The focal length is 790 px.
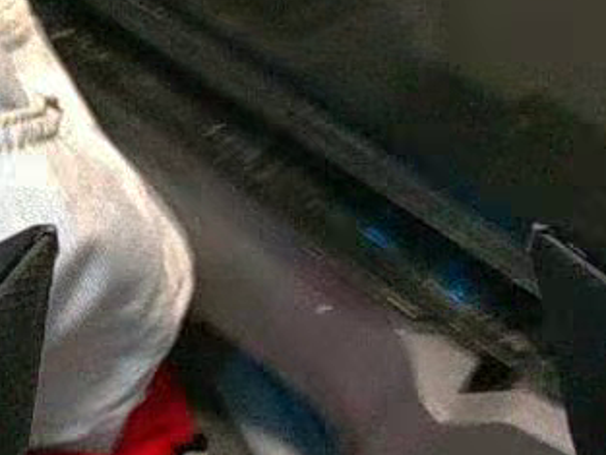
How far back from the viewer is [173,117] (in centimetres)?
28.6

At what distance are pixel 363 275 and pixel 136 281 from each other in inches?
3.66

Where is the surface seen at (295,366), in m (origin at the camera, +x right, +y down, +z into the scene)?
(-0.004, 0.051, 0.300)

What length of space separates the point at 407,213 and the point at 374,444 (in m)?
0.080

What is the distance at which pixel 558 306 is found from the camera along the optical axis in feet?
0.360

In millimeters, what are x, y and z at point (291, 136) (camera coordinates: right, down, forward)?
(-4, -32, 276)

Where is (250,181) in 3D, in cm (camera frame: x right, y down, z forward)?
(-1.9, -1.7, 28.2)

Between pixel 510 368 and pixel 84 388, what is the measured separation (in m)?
0.127

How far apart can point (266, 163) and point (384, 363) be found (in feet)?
0.260

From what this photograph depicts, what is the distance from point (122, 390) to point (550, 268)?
0.543 ft

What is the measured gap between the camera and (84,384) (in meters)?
0.228

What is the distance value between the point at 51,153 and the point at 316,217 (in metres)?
0.123

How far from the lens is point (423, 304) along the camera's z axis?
272mm

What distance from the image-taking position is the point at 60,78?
0.205m

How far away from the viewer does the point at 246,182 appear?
0.283 metres

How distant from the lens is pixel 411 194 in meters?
0.271

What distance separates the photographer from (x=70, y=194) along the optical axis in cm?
17.9

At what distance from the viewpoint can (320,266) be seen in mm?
278
